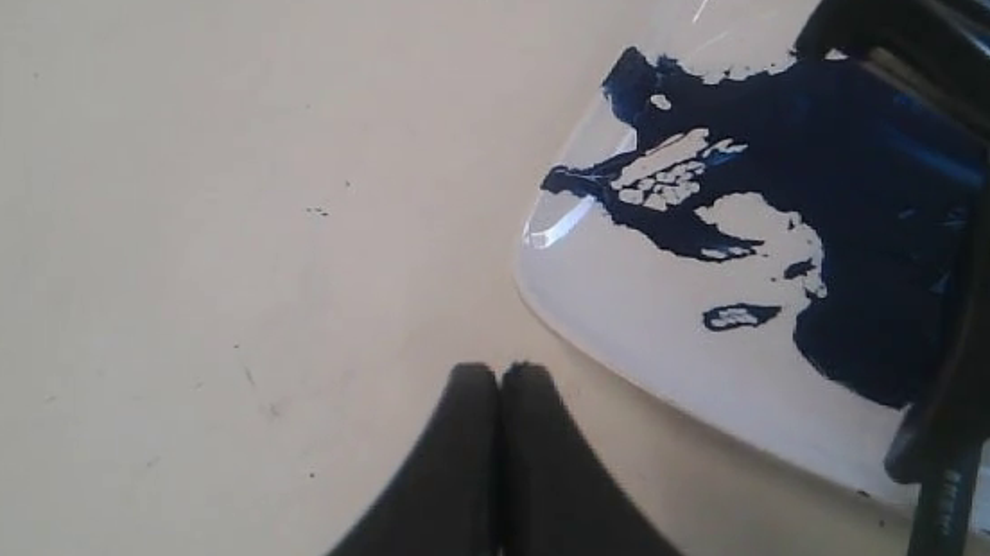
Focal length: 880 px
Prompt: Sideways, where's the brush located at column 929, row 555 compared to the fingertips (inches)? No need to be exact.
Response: Right by 4 in.

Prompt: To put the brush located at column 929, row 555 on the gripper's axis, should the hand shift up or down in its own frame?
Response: Down.

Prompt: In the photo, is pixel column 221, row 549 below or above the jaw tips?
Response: Below.

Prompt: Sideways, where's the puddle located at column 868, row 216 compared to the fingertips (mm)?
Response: Right by 122 mm.

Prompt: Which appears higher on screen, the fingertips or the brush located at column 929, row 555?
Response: The fingertips.

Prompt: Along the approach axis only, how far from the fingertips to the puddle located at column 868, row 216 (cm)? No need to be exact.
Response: 17 cm.

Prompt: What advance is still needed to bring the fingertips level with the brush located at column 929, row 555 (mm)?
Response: 72 mm.

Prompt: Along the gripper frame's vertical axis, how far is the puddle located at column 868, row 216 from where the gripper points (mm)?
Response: Down by 37 mm.

